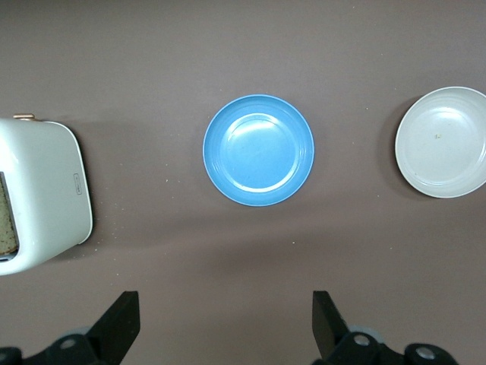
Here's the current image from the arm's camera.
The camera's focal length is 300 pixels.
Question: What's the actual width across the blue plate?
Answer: Approximately 0.200m

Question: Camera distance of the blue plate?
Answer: Approximately 0.542m

